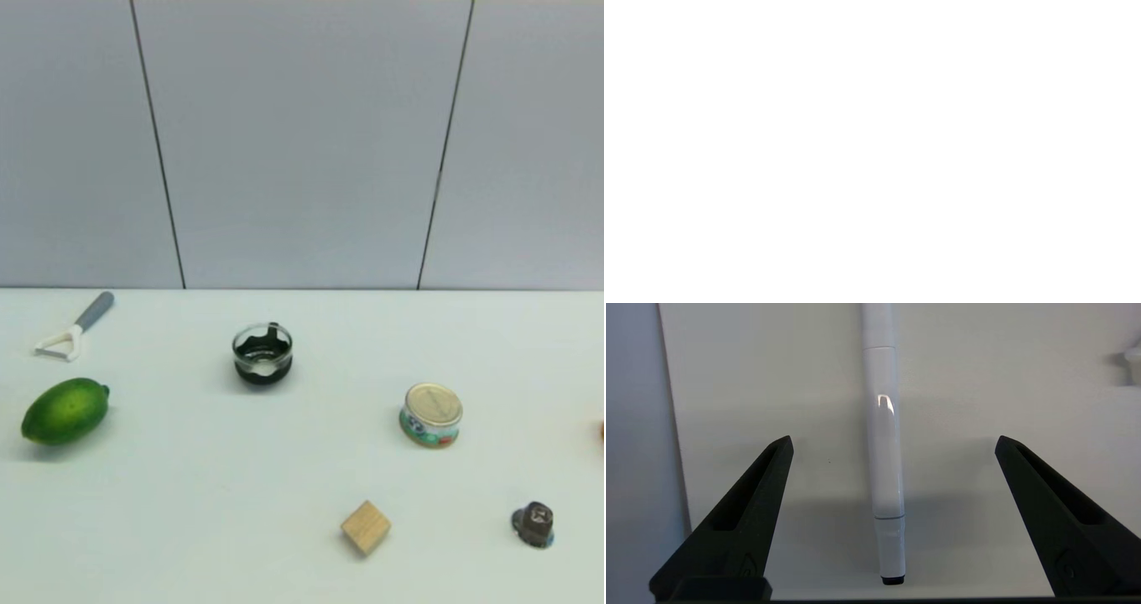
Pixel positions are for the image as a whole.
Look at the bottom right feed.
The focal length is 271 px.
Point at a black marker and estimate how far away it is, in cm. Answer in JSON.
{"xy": [884, 449], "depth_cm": 14.4}
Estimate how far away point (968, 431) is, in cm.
14.5
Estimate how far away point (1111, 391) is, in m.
0.139
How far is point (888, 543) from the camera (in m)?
0.145
